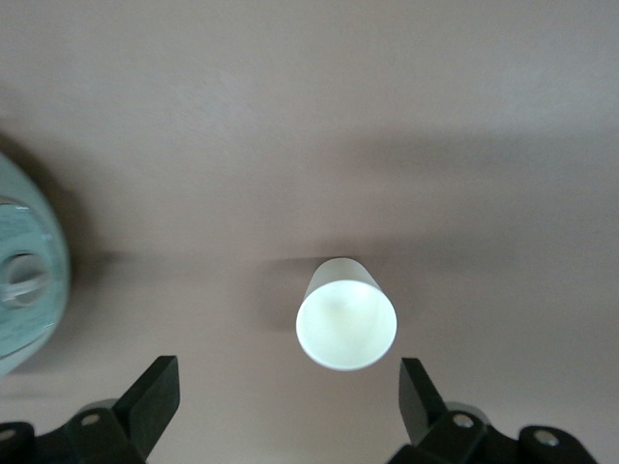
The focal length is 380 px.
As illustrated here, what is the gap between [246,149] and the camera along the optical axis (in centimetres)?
33.2

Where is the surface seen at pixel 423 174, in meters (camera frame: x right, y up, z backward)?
(0.099, 0.056, -0.337)

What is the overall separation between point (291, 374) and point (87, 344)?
0.22 m

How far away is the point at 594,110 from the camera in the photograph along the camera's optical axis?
32.0 cm

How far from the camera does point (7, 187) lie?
0.949ft

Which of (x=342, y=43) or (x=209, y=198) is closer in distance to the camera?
(x=342, y=43)

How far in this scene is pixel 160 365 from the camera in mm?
138

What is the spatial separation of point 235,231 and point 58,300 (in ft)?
0.53

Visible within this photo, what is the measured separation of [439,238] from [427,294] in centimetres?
5.8

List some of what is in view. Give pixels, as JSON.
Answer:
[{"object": "cup", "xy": [345, 313]}]

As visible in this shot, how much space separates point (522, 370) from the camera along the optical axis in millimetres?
390

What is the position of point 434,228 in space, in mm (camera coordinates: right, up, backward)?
(114, 7, -350)

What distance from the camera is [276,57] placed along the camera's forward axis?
1.022 feet

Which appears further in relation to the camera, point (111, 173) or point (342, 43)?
point (111, 173)

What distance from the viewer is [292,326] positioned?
38.0 cm

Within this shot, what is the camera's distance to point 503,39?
12.02 inches

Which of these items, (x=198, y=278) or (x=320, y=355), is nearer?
(x=320, y=355)

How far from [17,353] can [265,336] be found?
20.8cm
